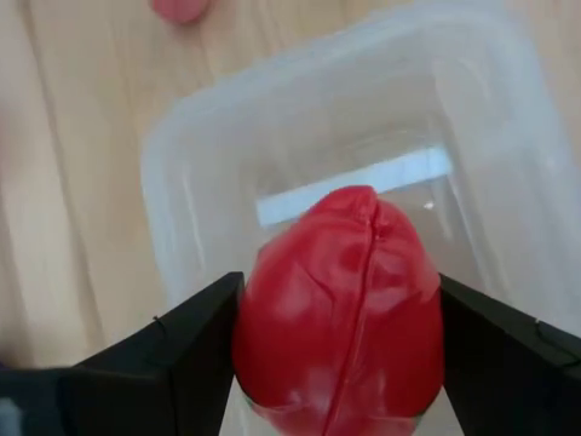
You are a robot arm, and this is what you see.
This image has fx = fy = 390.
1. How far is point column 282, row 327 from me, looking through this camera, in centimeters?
7.3 cm
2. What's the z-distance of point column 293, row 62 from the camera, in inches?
4.7 in
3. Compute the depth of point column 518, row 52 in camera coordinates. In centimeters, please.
14.7 cm
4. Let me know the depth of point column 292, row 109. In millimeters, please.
172 mm
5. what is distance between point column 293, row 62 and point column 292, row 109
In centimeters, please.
5.2 cm
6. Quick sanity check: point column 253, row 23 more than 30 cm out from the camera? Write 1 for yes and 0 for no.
0
